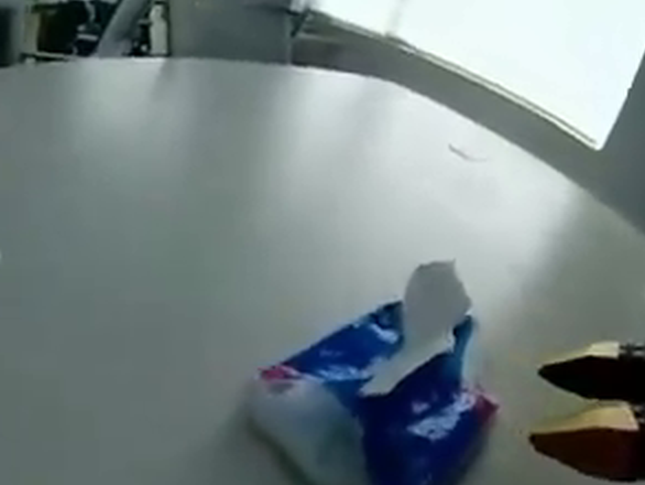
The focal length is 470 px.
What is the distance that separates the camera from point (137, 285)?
0.281m

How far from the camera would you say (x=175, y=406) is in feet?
0.701

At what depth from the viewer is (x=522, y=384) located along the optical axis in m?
0.302

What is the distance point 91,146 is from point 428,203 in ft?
1.206

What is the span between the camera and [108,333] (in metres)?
0.240

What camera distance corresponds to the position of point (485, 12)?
1.904 m

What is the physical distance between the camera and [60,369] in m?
0.211

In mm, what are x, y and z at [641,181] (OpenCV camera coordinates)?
(1324, -317, 1611)

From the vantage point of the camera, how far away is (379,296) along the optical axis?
0.340 meters

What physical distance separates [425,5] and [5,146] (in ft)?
7.137

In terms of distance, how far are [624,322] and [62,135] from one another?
662 mm

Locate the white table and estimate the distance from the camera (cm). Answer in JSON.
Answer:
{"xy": [157, 212], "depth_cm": 35.6}

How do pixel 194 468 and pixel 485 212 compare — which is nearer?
pixel 194 468

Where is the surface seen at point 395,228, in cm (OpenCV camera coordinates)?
(6.8, -1.4, 43.9)

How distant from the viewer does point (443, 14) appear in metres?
2.046

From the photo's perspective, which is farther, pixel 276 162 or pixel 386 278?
pixel 276 162

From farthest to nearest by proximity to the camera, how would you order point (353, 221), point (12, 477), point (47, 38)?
point (47, 38)
point (353, 221)
point (12, 477)

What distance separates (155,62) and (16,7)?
371 millimetres
